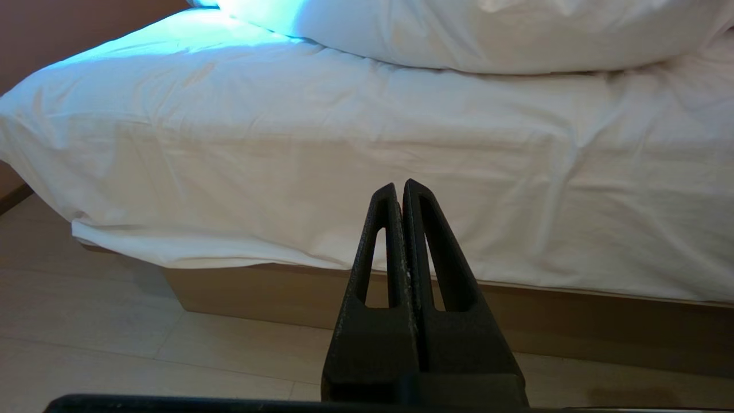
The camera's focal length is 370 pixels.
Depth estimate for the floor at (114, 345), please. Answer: 884 mm
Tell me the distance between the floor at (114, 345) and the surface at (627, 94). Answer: 1111 mm
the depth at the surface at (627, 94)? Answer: 459 mm
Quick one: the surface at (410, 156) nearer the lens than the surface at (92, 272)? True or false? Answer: true
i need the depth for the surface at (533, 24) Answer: 421 mm
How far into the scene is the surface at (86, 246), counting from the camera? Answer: 708 mm
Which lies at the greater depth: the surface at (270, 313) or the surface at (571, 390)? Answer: the surface at (270, 313)
